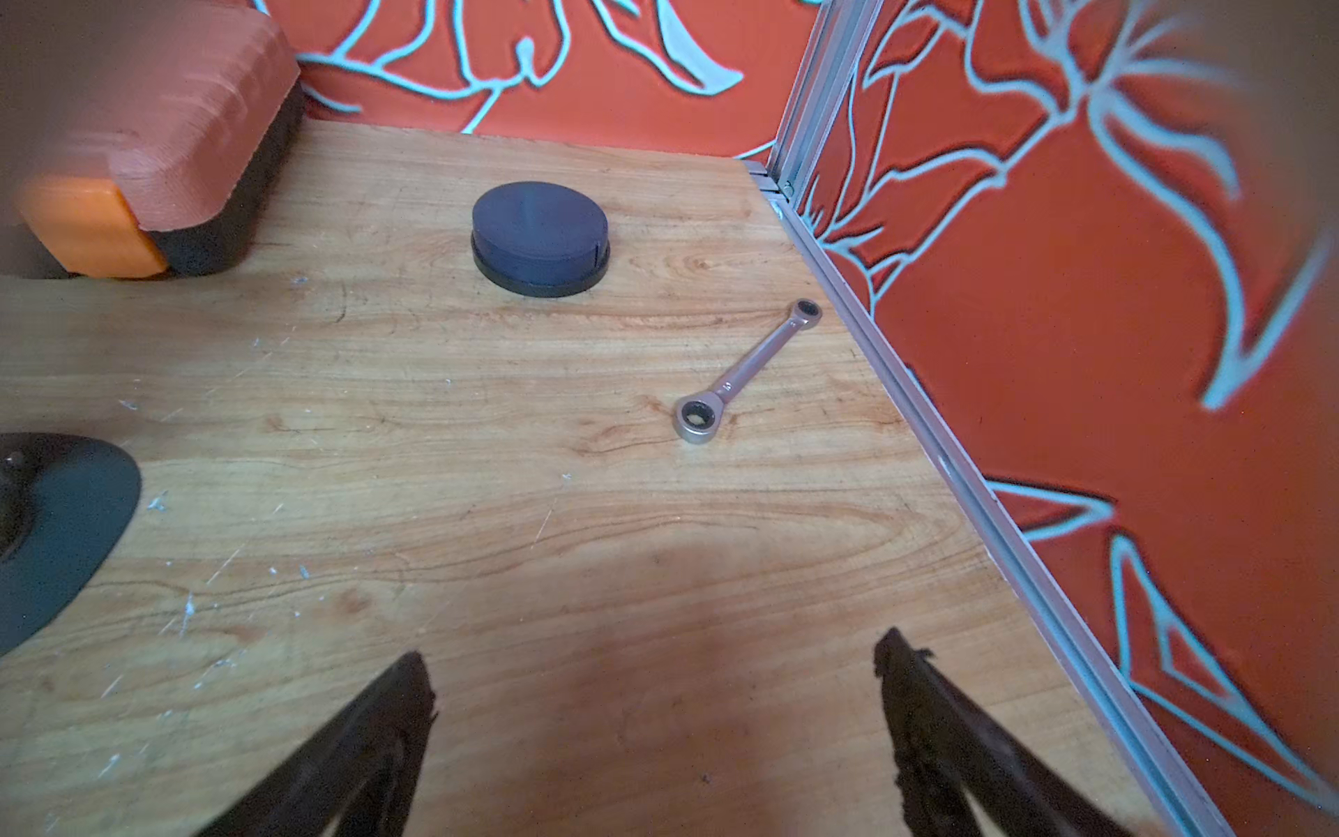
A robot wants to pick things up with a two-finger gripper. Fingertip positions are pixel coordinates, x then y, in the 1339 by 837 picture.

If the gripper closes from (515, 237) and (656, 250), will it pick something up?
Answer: No

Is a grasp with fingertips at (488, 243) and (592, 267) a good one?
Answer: No

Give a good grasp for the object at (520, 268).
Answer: [[469, 232], [616, 259]]

